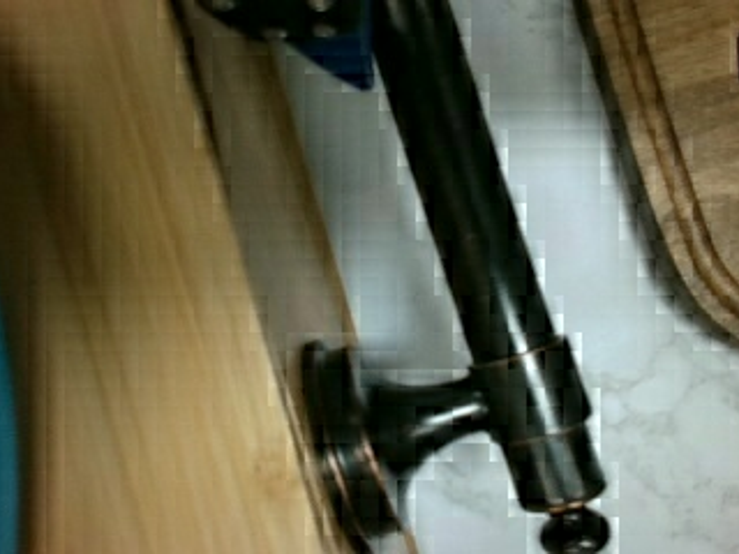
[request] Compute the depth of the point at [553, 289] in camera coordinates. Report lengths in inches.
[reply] 9.8 inches, roughly.
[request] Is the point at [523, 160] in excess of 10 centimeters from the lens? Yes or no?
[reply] yes
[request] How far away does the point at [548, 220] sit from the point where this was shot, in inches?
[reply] 9.8 inches from the camera.
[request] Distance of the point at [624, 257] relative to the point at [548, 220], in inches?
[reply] roughly 1.2 inches
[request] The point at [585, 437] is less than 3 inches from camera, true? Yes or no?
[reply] no
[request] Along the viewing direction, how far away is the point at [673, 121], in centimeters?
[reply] That's 23.1 centimeters.
